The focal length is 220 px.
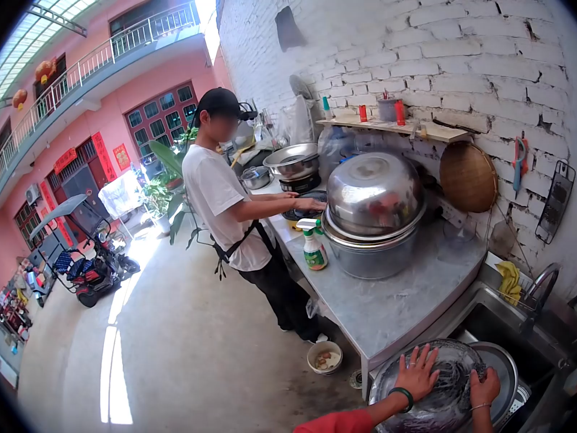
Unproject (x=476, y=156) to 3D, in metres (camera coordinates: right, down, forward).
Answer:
(0.579, -0.188, 0.482)

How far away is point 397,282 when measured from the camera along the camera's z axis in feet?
2.07

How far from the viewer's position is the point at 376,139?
2.849ft

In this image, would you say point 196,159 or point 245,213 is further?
point 245,213

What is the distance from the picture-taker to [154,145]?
5.150 ft

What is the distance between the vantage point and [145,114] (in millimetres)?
5920

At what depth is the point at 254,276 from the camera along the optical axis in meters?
1.10

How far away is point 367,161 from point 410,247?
34.7cm

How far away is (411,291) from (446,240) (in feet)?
0.89

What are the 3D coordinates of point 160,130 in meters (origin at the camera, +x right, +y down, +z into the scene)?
(-4.625, -3.050, 6.511)

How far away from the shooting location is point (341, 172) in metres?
0.68

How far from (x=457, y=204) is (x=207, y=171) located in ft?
3.25

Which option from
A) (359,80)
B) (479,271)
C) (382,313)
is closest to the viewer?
(382,313)

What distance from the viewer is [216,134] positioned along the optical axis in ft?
2.93

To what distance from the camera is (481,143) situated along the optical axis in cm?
50.2

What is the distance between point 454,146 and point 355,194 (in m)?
0.44

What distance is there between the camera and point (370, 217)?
62.3cm

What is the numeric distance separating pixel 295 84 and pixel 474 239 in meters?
1.54

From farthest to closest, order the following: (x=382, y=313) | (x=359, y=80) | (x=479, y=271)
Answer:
(x=359, y=80) → (x=479, y=271) → (x=382, y=313)

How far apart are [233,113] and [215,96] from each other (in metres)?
0.12

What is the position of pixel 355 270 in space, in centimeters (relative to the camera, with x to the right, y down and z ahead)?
(22.9, 18.5, 71.7)

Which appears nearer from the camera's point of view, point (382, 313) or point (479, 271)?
point (382, 313)

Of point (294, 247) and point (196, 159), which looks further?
point (294, 247)
